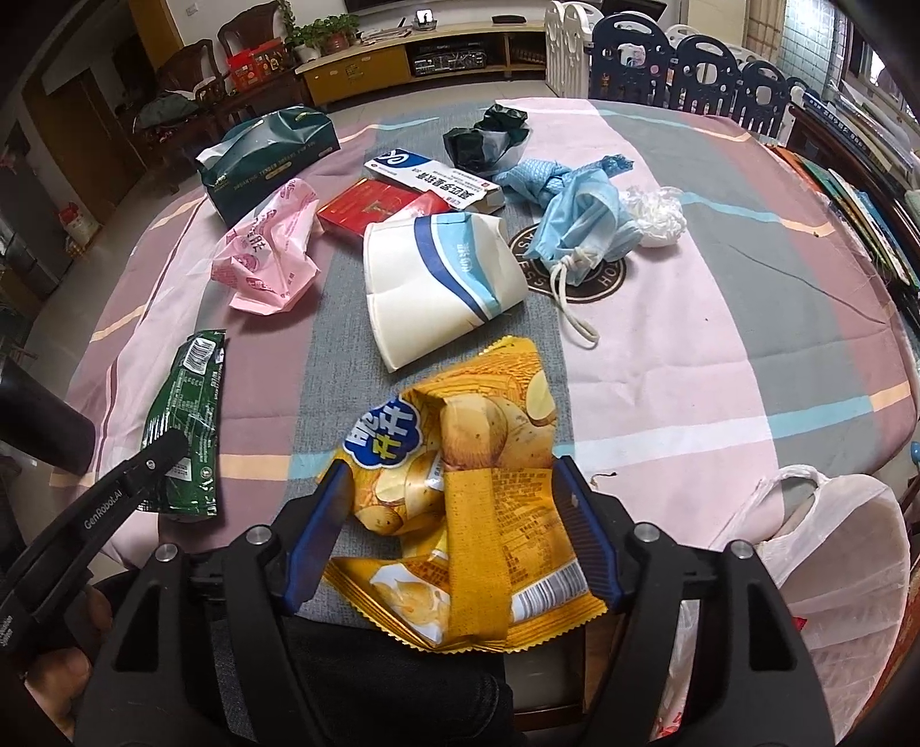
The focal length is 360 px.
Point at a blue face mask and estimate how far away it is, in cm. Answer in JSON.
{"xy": [581, 230], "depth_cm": 19.8}
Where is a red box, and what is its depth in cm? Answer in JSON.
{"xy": [374, 210], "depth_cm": 24.5}
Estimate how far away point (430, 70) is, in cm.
154.3
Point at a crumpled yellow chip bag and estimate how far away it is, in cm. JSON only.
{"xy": [466, 489], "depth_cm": 10.8}
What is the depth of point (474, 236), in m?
0.189
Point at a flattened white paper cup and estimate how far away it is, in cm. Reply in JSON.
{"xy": [437, 282], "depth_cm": 18.8}
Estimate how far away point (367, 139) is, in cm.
34.7
